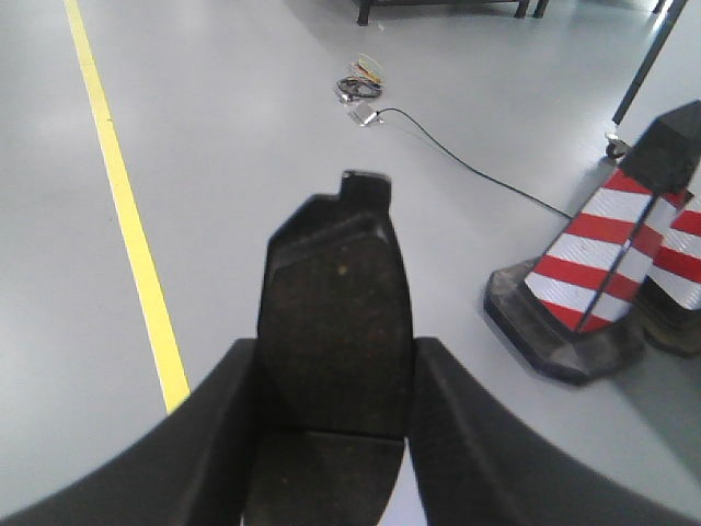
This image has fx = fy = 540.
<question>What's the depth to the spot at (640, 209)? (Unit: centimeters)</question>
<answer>The spot at (640, 209) has a depth from the camera of 117 centimeters.</answer>
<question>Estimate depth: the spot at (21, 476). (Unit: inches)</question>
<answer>The depth of the spot at (21, 476) is 40 inches.</answer>
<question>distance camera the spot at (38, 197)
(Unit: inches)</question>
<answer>The z-distance from the camera to the spot at (38, 197) is 63 inches.</answer>
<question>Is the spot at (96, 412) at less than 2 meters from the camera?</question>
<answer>Yes</answer>
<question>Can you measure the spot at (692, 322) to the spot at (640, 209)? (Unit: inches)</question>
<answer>The 3D distance between the spot at (692, 322) and the spot at (640, 209) comes to 23 inches.</answer>
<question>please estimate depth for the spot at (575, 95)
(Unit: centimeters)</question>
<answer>In camera coordinates, the spot at (575, 95) has a depth of 265 centimeters.</answer>
